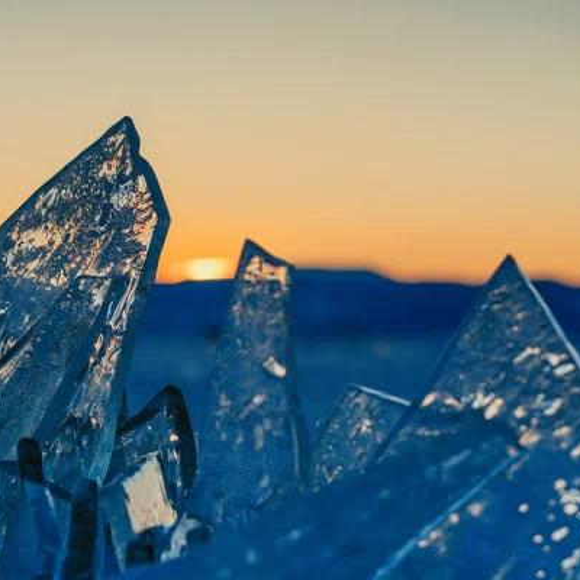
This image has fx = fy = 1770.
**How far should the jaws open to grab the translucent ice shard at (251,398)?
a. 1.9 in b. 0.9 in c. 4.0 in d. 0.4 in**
c. 4.0 in

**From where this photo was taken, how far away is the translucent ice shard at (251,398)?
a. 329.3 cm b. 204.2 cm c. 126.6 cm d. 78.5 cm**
b. 204.2 cm

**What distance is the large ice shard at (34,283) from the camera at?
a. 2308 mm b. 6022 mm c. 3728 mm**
a. 2308 mm

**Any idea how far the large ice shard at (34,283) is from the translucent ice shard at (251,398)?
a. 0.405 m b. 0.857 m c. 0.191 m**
a. 0.405 m

